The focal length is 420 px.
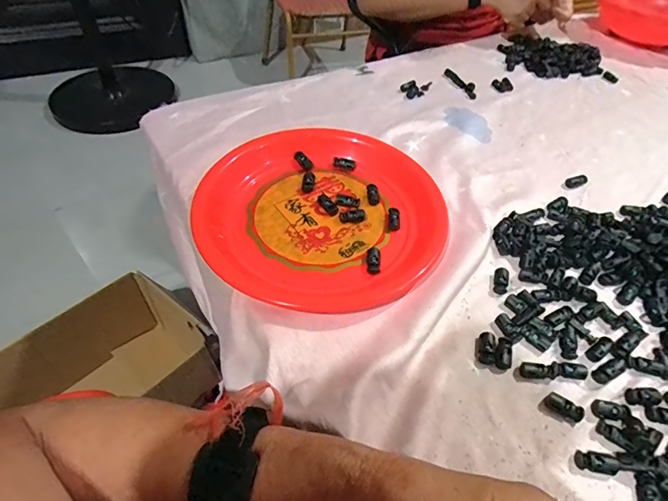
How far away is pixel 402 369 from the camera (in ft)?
1.122

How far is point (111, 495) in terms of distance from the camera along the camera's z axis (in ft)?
0.816

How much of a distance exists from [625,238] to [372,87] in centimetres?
40.4

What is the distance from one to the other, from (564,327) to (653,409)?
86 mm

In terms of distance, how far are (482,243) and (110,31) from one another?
64.26 inches

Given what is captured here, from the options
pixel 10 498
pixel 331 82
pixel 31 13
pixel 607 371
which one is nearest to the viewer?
pixel 10 498

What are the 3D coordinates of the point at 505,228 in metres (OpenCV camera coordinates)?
(0.187, -0.023, 0.449)

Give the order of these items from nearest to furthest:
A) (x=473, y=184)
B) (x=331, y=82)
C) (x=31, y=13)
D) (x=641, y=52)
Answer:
(x=473, y=184) < (x=331, y=82) < (x=641, y=52) < (x=31, y=13)

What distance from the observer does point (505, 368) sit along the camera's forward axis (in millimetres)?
352

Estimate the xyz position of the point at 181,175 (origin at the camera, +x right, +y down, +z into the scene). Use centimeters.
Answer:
(-17.8, -8.8, 49.6)

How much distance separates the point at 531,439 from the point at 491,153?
36.3 cm

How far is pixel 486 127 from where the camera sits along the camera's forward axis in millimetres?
585

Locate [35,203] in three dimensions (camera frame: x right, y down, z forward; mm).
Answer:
(-793, -124, 1134)

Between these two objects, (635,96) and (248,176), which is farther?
(635,96)

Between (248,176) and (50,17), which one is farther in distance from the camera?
(50,17)

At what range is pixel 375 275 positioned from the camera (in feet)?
1.345

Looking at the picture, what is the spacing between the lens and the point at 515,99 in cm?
64.3

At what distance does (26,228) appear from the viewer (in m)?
1.143

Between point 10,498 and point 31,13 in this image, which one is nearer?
point 10,498

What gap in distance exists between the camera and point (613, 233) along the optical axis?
0.442 m

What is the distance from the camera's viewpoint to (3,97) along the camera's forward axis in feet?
4.342

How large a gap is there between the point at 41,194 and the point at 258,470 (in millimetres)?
1218

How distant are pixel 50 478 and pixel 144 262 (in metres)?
1.152
